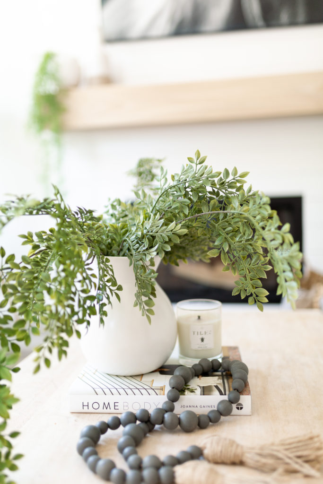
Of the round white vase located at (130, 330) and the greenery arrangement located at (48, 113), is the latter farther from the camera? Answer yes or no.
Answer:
Yes
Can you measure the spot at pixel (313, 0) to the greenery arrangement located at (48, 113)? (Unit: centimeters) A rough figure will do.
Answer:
~116 centimeters
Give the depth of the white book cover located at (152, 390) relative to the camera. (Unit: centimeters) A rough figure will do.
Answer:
~100 centimeters
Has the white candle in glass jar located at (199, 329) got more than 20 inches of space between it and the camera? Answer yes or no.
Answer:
Yes
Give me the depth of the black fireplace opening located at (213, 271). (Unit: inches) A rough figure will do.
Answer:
~114 inches
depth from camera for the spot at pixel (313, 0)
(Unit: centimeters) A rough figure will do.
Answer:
~266 centimeters
